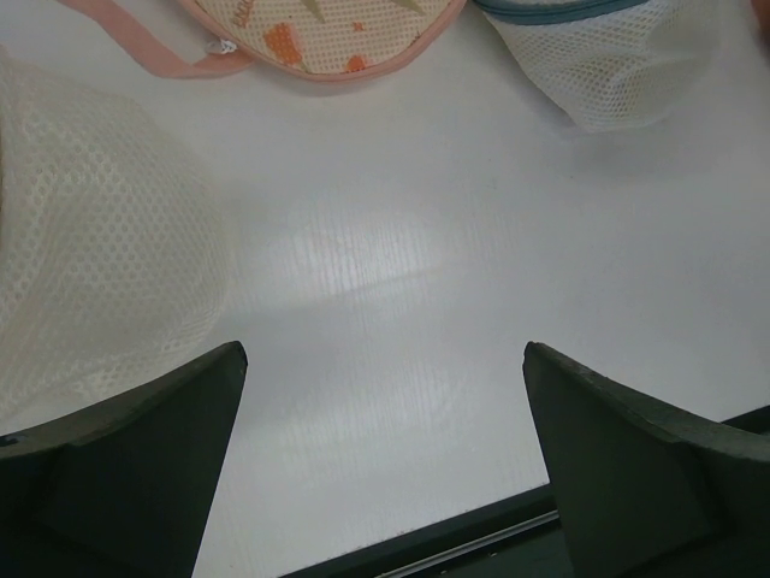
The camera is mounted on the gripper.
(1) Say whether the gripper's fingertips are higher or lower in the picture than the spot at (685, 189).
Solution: The gripper's fingertips are lower in the picture.
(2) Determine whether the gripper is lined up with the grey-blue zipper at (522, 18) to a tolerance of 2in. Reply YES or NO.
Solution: NO.
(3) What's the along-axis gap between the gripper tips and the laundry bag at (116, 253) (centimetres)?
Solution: Roughly 6cm ahead of the tips.
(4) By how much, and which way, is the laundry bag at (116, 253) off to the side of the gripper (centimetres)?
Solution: Should be 12cm to the left.
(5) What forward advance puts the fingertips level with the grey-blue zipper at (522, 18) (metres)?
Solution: Looks like 0.22m.
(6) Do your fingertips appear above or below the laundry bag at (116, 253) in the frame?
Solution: In the frame, the fingertips are below the laundry bag at (116, 253).
